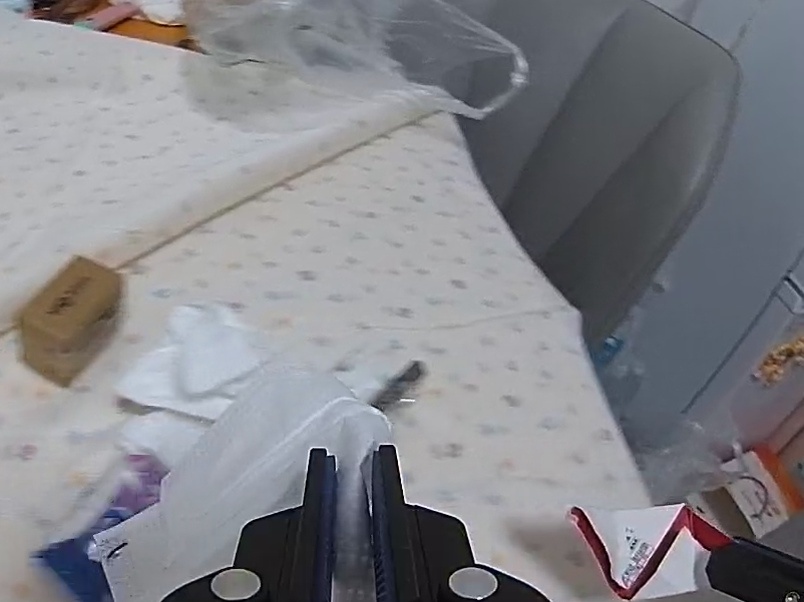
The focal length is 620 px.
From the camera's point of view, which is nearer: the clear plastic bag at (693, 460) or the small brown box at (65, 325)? the small brown box
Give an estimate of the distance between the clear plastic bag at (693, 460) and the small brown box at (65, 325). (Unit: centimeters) around 106.8 cm
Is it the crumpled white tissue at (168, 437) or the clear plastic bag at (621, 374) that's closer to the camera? the crumpled white tissue
